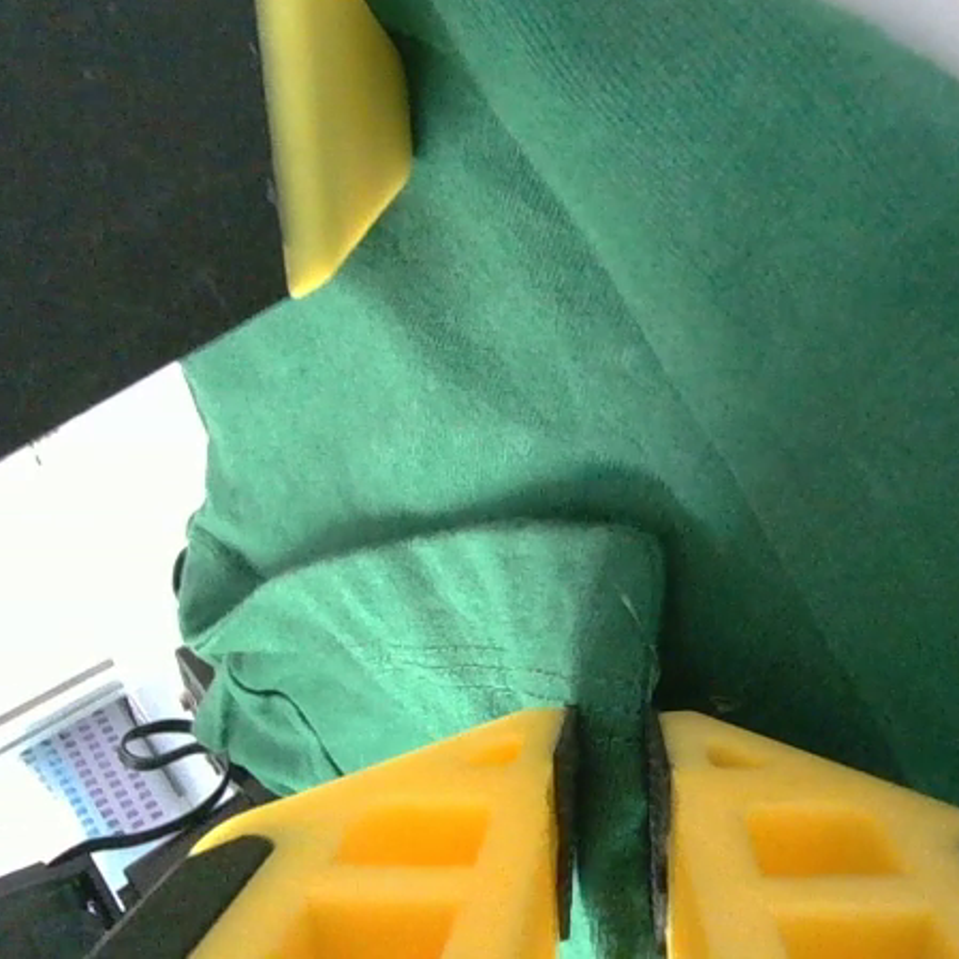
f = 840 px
<question>How far am I from the green cloth located at <727, 285>, measured at the fingertips (centimeters)?</question>
<answer>5.2</answer>
